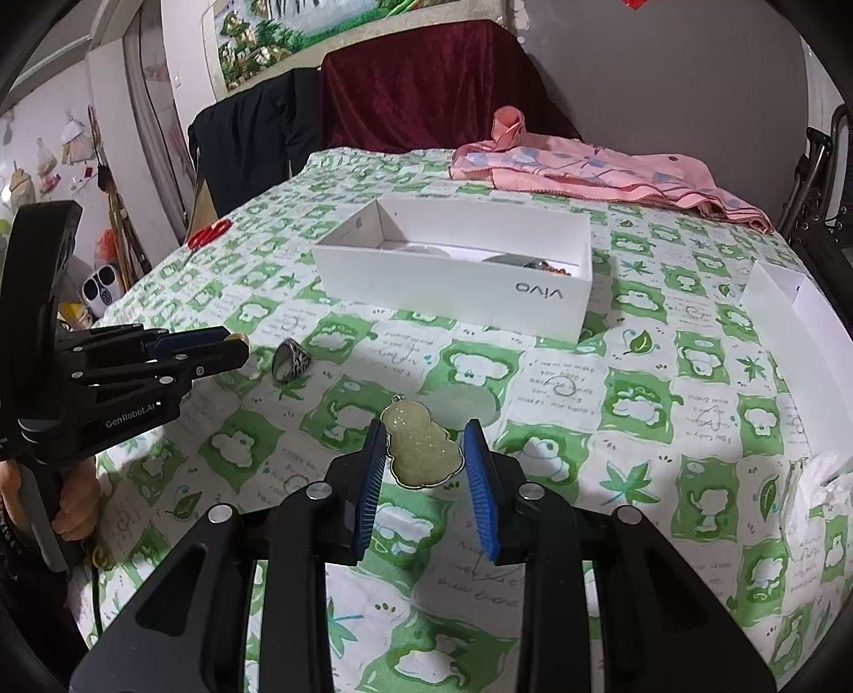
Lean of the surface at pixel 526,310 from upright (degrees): 1
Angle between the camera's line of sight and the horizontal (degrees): 45
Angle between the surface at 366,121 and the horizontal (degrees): 84
